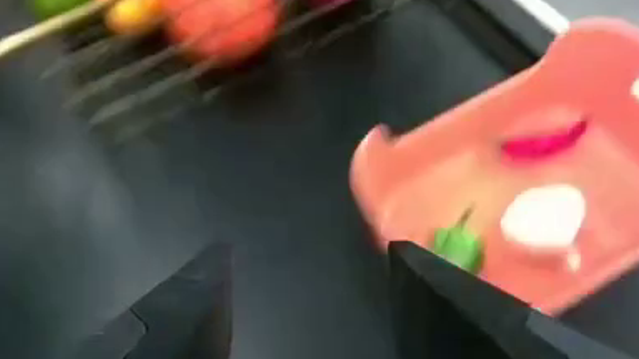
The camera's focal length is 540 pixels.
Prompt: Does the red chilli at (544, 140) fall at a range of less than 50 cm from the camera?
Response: Yes.

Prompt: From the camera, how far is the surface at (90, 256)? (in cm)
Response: Roughly 29.2 cm.

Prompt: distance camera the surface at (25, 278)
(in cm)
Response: Roughly 28.7 cm.

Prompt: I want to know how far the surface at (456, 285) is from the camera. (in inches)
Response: Roughly 3.4 in.

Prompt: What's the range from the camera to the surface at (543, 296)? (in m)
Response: Roughly 0.256 m.

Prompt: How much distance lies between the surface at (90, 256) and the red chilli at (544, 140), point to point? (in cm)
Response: Roughly 25.5 cm.

